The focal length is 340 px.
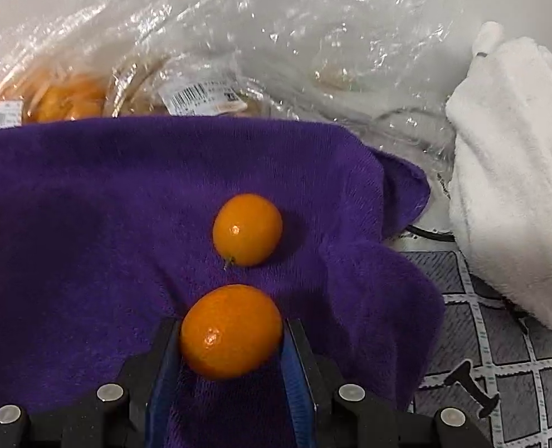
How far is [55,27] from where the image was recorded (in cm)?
21.9

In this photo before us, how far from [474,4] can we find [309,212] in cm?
29.9

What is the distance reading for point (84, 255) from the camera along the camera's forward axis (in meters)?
0.158

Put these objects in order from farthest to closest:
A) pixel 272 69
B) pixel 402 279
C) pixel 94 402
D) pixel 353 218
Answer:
pixel 272 69 > pixel 353 218 > pixel 402 279 > pixel 94 402

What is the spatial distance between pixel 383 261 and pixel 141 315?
104 millimetres

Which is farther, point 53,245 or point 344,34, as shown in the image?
point 344,34

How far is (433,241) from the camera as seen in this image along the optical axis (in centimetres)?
18.2

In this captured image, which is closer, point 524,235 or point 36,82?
point 524,235

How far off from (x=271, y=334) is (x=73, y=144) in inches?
6.83

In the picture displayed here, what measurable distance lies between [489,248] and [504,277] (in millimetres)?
16

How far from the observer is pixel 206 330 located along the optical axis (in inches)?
3.96

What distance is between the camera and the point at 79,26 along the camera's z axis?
224 millimetres

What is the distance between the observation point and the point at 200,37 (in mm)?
222

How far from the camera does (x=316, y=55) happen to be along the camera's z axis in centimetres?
24.4

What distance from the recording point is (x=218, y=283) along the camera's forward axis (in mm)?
154

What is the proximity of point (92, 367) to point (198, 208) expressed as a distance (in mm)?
99

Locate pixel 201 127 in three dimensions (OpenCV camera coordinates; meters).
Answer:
(-0.041, -0.055, 0.185)

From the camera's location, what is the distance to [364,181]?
163 mm

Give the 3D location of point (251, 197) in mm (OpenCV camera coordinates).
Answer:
(-11, -12, 152)

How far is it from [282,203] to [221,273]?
0.052m

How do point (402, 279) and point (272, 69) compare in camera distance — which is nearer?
point (402, 279)

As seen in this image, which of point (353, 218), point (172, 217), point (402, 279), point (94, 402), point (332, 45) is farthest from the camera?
point (332, 45)

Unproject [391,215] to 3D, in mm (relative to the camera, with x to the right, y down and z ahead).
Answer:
(65, -5, 186)
